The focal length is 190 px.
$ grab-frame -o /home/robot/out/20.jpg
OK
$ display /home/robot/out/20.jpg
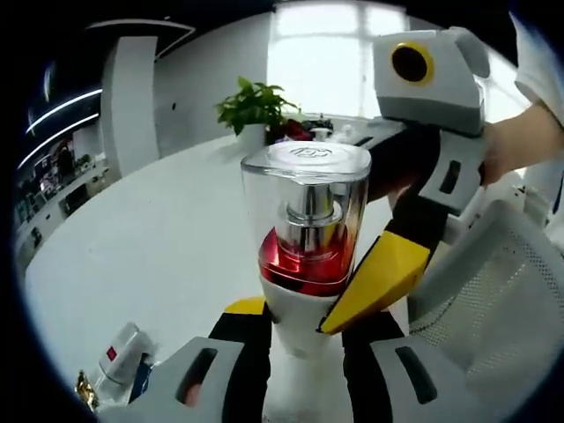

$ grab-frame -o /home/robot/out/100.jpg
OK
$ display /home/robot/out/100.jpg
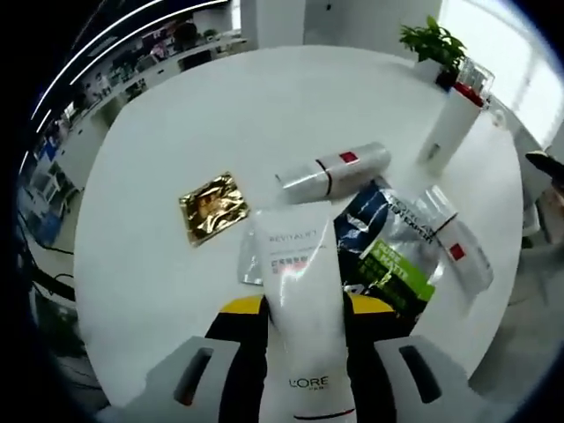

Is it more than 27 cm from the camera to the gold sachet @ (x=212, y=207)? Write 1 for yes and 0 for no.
0
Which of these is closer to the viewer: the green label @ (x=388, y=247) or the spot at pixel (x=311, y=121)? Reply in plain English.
The green label @ (x=388, y=247) sits closer.
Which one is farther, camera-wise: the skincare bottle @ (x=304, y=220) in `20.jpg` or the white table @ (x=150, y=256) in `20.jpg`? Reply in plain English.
I'd go with the white table.
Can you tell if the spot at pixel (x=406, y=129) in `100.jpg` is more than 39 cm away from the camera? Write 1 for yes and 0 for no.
0
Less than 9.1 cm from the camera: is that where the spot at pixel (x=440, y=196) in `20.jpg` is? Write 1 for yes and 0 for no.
1
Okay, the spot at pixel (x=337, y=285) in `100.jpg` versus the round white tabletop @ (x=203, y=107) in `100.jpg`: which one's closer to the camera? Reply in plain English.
The spot at pixel (x=337, y=285) in `100.jpg` is closer.
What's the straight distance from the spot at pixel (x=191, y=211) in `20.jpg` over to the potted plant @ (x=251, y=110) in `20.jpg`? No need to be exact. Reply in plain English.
Looks like 56 cm.
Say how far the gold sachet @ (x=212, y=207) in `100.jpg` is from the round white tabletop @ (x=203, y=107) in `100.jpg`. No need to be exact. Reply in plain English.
Roughly 25 cm in a straight line.
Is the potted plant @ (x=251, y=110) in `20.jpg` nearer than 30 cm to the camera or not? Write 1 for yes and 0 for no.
0
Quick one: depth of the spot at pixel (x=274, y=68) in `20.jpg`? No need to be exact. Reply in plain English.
It's 166 cm away.
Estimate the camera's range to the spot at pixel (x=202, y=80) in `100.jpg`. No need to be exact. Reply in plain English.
I'd say 38 cm.
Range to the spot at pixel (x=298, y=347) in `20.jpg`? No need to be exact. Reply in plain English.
Estimated at 10 cm.
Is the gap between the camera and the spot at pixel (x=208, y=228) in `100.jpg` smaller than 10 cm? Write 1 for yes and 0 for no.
0
